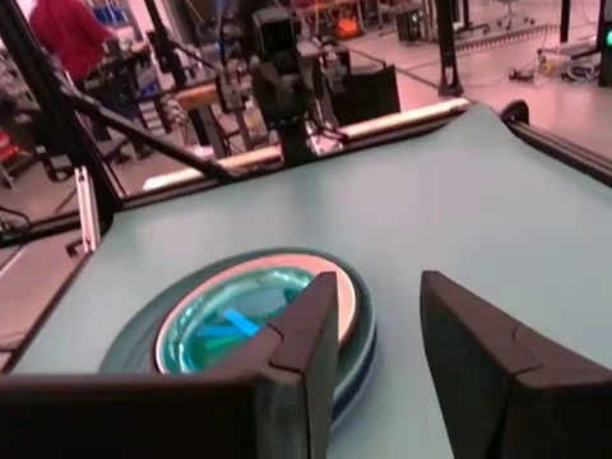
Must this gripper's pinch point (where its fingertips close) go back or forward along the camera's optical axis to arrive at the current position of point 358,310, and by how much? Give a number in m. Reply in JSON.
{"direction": "forward", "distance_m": 0.245}

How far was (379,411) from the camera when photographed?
31.0 centimetres

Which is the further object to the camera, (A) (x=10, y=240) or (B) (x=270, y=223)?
(A) (x=10, y=240)

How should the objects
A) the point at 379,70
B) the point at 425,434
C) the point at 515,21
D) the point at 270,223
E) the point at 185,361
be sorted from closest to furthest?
the point at 425,434 → the point at 185,361 → the point at 270,223 → the point at 379,70 → the point at 515,21

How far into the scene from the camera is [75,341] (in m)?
0.49

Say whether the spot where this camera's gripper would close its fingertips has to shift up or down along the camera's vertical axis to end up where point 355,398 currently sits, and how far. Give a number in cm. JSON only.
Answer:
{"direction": "down", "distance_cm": 11.2}

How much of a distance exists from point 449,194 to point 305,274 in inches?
10.18

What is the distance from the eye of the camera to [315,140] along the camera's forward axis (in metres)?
0.82

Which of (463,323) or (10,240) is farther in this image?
(10,240)

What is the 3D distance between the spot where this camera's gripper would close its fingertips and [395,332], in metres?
0.28

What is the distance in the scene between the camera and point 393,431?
11.55 inches

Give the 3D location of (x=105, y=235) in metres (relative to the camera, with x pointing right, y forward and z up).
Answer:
(-0.341, 0.729, -0.010)

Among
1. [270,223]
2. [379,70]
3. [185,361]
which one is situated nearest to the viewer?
[185,361]

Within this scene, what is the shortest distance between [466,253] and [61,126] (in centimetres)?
67.4

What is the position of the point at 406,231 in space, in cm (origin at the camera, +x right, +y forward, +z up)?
(12.6, 50.9, -0.2)

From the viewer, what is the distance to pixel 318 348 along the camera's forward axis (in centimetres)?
7.2

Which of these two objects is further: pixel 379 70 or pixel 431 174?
pixel 379 70

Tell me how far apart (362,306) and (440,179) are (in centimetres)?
31.3

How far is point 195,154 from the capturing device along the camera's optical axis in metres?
0.78

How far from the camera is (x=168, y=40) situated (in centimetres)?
233.9

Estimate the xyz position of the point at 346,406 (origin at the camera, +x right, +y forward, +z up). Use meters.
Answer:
(0.030, 0.306, -0.131)

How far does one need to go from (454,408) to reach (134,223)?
0.73 meters

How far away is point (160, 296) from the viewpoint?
44.3cm

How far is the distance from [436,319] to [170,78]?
2.59 m

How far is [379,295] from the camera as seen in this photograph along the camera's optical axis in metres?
0.42

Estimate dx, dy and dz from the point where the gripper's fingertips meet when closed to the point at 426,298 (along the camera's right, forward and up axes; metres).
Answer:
(0.010, -0.013, 0.002)

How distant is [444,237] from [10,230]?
0.80 m
